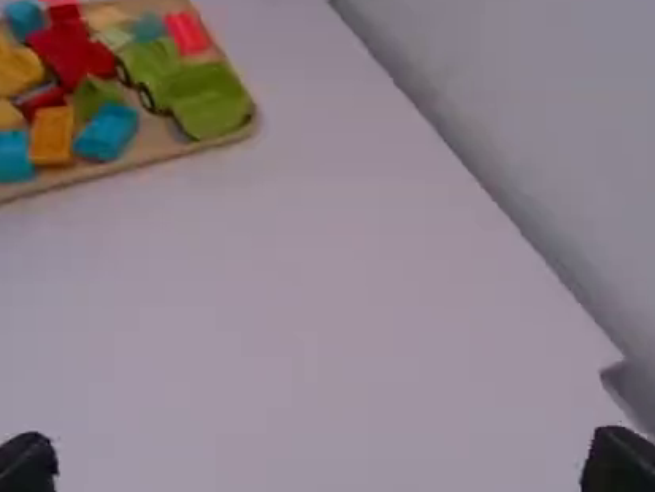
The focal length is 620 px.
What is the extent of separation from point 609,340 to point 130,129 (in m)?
0.435

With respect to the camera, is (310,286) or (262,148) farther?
(262,148)

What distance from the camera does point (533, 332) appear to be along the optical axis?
0.469 m

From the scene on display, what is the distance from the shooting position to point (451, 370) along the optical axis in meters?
0.443

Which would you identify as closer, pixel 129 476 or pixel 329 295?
pixel 129 476

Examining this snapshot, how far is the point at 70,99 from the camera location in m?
0.579

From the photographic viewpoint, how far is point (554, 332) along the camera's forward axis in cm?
47.1

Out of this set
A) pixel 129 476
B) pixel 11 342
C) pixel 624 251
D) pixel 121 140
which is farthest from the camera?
pixel 121 140

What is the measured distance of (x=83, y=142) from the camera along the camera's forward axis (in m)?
0.529

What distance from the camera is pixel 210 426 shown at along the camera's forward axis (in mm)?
403

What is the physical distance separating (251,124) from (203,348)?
232mm

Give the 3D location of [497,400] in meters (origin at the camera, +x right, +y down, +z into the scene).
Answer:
(0.117, 0.107, 0.432)

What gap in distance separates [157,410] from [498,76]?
38.6 cm

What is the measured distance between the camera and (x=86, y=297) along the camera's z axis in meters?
0.457

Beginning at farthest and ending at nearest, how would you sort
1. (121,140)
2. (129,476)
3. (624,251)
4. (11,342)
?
(121,140)
(624,251)
(11,342)
(129,476)

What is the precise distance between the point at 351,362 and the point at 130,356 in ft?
0.504

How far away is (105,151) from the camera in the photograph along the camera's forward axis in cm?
52.7

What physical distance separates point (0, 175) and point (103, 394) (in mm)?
222

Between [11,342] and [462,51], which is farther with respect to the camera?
[462,51]

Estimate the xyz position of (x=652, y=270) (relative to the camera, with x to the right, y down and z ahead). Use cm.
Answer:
(23.4, 1.8, 44.9)

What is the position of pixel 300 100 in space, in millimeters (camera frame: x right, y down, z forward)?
(-27, -145, 619)

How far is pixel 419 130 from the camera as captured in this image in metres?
0.604

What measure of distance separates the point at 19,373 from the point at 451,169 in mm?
391
